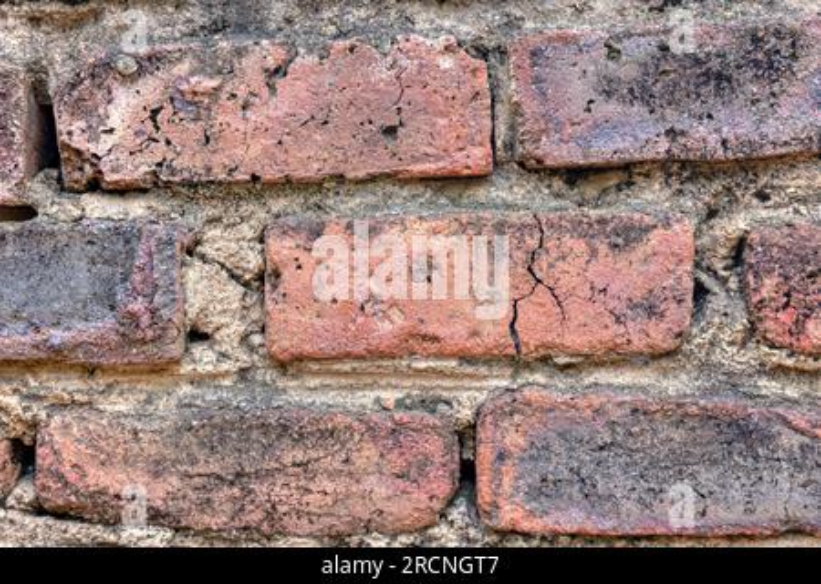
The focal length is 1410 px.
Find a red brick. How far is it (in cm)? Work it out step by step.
Pixel: (274, 114)
Endpoints: (59, 121), (489, 106)
Span in the image = √((489 − 59)² + (121 − 106)²) = 430 px
Actual span ≈ 21.8 cm
Distance from the camera = focal length × actual span / span in the image = 1410 × 21.8 / 430 = 71.5 cm
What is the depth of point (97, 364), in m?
0.727
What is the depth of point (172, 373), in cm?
73.6
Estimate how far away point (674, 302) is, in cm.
70.8
